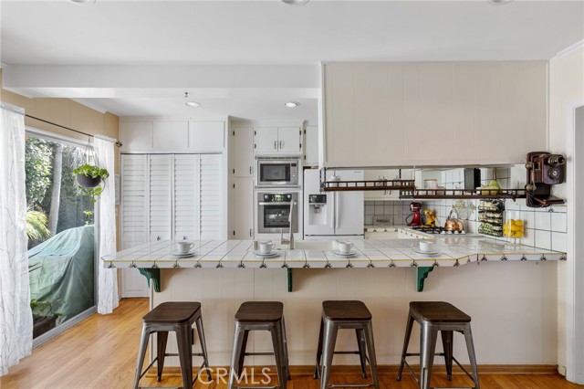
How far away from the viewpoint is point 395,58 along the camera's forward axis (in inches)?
92.4

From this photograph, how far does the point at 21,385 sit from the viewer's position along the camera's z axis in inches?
86.9

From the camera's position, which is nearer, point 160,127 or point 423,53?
point 423,53

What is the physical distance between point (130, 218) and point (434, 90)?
3749mm

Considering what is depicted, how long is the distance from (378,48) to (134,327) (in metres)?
3.48

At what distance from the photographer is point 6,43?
6.77 ft

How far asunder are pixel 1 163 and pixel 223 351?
224cm

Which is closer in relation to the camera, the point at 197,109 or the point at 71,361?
the point at 71,361

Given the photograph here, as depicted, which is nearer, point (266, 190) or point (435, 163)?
point (435, 163)

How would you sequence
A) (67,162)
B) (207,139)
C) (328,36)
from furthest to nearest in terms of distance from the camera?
(207,139)
(67,162)
(328,36)

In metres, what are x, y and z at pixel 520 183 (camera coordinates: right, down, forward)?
(1.92, -0.10, 2.54)

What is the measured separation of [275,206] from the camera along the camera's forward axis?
4039 millimetres

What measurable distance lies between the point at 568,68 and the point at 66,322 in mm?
5059

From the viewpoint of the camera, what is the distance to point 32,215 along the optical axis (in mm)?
2824

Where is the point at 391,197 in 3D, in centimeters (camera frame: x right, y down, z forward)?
(142, 5, 429)

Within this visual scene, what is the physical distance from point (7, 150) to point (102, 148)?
1.21 meters

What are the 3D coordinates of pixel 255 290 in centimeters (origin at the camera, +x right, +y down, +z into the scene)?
(-28, 75, 235)

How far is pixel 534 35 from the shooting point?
2.00 metres

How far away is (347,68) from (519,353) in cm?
261

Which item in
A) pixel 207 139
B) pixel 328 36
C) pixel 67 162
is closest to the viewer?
pixel 328 36

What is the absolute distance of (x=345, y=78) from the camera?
2.39 m

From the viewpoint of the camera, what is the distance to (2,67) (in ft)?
7.81

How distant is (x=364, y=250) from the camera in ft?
7.63
